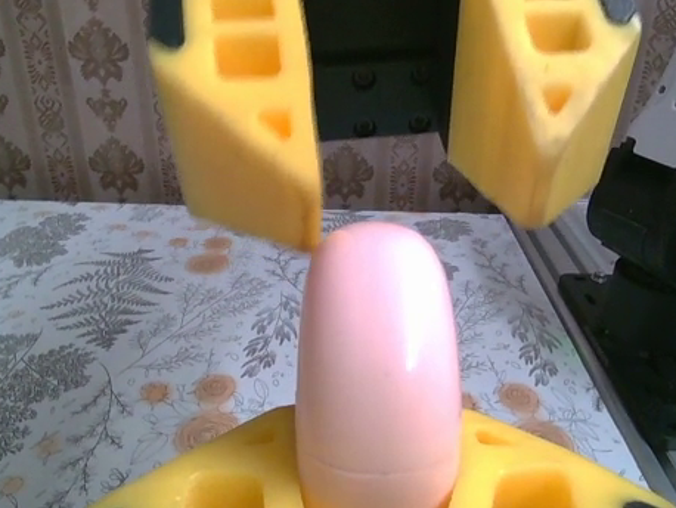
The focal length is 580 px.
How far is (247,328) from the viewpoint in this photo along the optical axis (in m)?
0.451

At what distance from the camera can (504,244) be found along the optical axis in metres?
0.585

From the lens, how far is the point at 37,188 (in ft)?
2.408

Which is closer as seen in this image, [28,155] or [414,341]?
[414,341]

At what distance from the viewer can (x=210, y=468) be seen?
72mm

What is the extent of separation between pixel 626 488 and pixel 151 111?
2.269 feet

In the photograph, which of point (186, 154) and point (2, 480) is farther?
point (2, 480)

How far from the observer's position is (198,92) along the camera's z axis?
88mm

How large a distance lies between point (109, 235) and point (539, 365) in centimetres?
42.8

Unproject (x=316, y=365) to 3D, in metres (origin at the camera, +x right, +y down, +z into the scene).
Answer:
(-0.002, 0.013, 0.066)

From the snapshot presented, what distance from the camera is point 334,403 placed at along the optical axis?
6.4 cm

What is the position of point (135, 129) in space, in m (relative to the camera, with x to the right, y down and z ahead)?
(-0.243, -0.150, 0.694)

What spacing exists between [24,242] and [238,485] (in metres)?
0.585

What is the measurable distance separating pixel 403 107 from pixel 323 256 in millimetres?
98

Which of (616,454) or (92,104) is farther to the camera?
(92,104)

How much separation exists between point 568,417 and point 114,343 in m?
0.323

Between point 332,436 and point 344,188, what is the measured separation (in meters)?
0.654

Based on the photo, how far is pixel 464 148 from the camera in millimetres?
130

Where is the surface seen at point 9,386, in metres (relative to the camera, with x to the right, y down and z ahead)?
(-0.217, 0.087, 0.391)

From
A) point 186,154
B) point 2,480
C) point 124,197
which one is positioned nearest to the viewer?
point 186,154

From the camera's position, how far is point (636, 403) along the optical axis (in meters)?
0.365

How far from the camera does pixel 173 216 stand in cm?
63.4

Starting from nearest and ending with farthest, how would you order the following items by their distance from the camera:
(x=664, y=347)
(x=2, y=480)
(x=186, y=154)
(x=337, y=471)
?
(x=337, y=471), (x=186, y=154), (x=2, y=480), (x=664, y=347)
